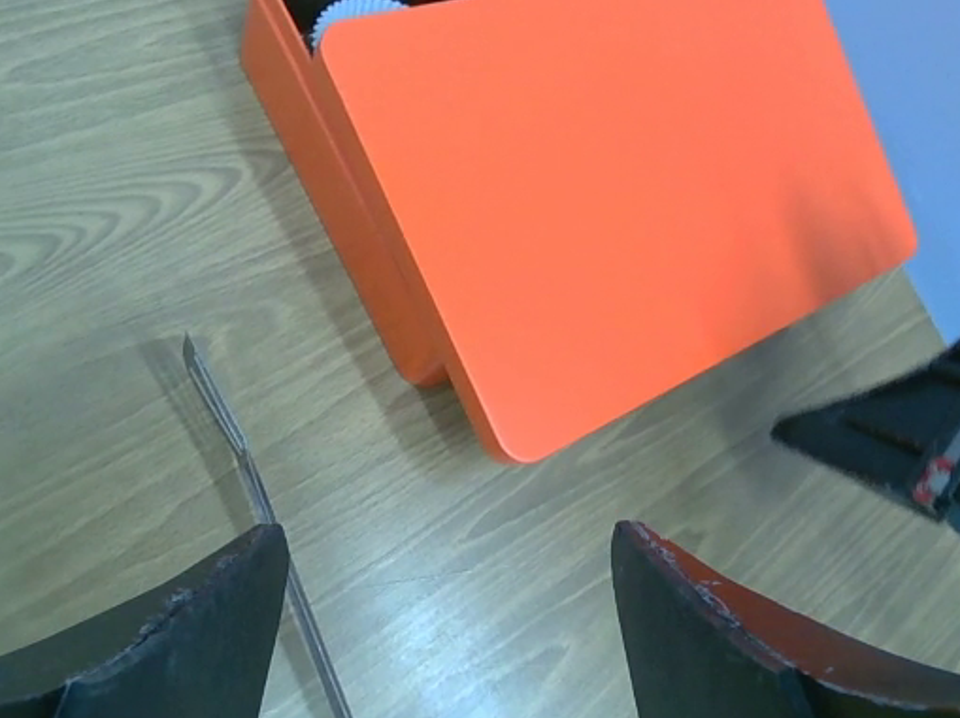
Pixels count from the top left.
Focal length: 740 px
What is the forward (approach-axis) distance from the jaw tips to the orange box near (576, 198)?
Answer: roughly 22.3 centimeters
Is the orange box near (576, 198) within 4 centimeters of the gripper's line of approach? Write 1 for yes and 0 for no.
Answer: 0
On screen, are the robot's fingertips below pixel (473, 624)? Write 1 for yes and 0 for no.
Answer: 0
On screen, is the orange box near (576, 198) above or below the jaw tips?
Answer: above
